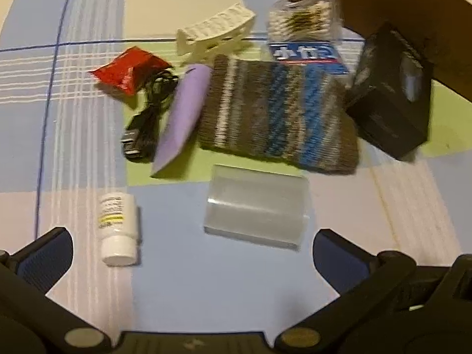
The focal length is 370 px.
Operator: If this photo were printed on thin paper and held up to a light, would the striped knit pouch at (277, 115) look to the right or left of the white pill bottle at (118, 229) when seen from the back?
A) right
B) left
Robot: B) left
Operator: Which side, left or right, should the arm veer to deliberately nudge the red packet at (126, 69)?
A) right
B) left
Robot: B) left
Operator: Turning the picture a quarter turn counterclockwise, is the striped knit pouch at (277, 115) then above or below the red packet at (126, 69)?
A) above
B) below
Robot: A) above
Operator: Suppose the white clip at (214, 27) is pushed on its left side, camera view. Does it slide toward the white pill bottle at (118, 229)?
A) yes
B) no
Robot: B) no
